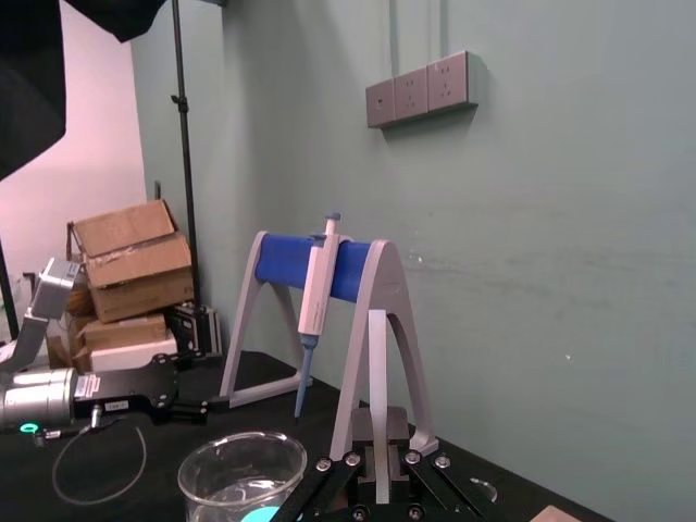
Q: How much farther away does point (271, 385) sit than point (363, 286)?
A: about 261 millimeters
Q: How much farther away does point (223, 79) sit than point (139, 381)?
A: about 1054 millimeters
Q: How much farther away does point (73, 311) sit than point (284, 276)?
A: about 1378 millimeters
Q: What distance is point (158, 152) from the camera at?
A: about 2213 millimeters
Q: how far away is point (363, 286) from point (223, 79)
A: about 1335 millimeters
